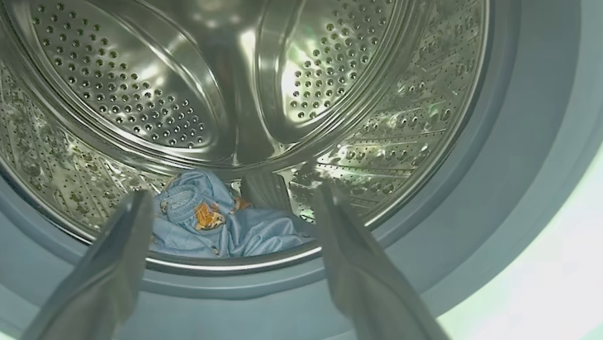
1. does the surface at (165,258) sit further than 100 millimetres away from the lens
yep
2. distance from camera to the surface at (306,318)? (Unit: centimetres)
27.5 centimetres
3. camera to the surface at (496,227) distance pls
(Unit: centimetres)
23.0 centimetres
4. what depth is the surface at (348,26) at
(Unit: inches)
20.0 inches
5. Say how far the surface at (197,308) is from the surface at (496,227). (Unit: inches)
7.4 inches
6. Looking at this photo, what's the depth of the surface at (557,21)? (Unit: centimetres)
17.6 centimetres
